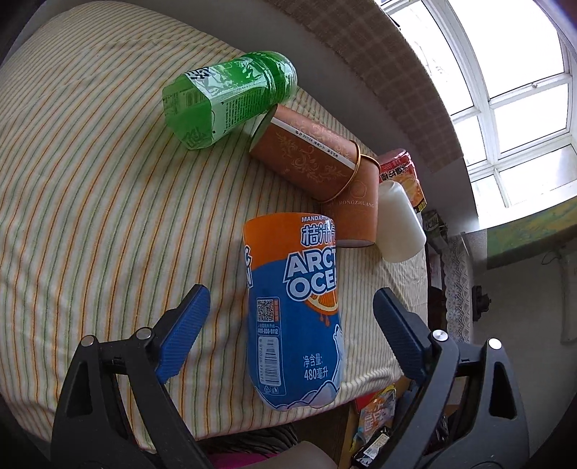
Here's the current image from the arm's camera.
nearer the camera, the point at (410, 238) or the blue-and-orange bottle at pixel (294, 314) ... the blue-and-orange bottle at pixel (294, 314)
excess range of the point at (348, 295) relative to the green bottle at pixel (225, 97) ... 11.6 cm
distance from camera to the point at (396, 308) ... 8.7 cm
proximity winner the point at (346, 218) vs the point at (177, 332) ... the point at (177, 332)
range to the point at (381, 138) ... 48.1 cm
